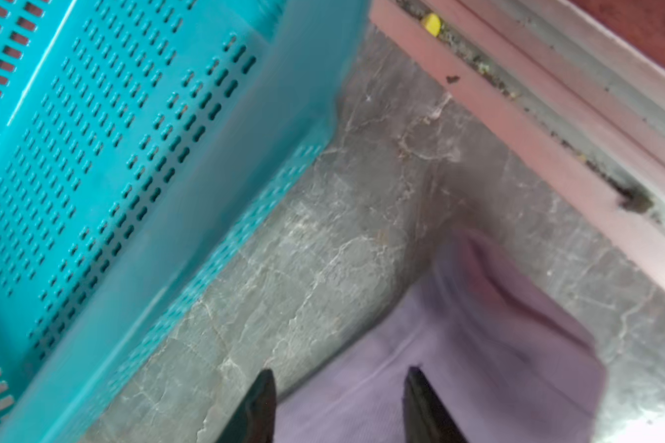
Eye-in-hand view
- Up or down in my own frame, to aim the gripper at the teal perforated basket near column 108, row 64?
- up
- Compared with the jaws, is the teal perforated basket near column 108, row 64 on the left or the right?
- left
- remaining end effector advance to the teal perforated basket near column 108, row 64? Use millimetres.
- 163 mm
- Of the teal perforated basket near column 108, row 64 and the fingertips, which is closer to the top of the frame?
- the teal perforated basket near column 108, row 64
